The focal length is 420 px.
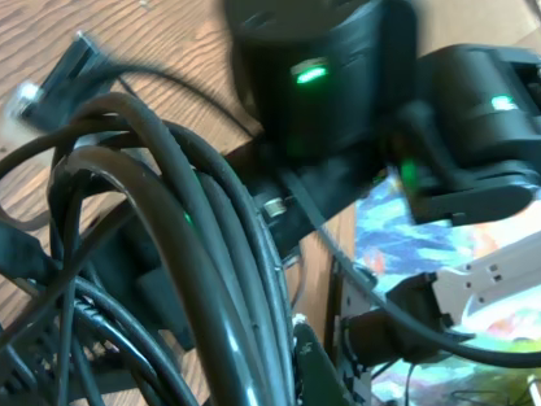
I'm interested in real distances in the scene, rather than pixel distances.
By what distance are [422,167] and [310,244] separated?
43.4 cm

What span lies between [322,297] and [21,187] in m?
0.385

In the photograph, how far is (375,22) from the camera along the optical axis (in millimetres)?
138

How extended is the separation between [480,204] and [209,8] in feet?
2.146

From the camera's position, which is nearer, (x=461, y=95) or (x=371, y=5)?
(x=371, y=5)

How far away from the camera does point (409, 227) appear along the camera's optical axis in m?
1.077

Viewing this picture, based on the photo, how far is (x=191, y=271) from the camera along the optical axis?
2.49 inches

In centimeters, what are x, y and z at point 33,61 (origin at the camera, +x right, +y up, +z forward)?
(-21.5, 12.8, 38.6)

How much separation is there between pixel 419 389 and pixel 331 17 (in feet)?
5.344

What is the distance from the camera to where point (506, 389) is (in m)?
1.348

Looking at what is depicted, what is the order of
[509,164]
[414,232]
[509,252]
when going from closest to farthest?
[509,164], [509,252], [414,232]

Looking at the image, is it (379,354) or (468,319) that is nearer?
(468,319)

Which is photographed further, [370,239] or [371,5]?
[370,239]

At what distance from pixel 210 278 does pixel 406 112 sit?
0.469ft

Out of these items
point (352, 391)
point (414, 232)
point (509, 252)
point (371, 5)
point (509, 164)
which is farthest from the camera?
point (414, 232)

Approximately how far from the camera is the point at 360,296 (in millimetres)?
595

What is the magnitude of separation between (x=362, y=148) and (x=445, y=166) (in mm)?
37

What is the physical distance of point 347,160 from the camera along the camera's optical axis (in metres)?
0.192

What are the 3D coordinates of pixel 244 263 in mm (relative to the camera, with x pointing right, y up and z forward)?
(-5, -11, 78)

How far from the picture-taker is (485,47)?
20.7cm

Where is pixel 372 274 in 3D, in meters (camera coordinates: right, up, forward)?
(0.159, -0.110, 0.647)

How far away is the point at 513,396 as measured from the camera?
1.345 metres

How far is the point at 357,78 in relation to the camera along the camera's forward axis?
0.151 meters
